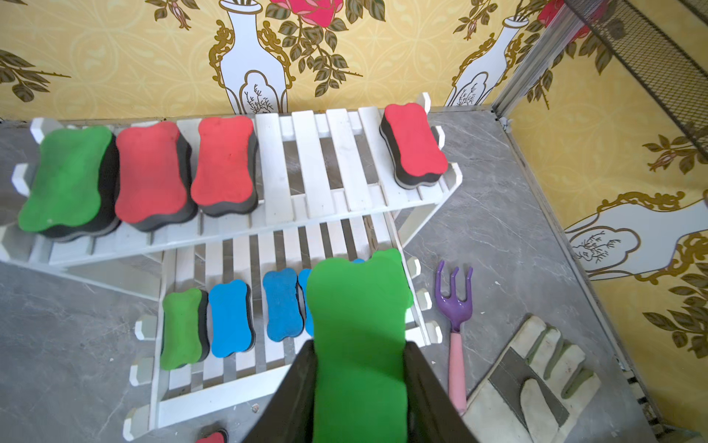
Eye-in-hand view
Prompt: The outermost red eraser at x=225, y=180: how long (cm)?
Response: Approximately 6.9 centimetres.

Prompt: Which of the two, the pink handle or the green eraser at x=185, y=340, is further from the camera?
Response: The pink handle.

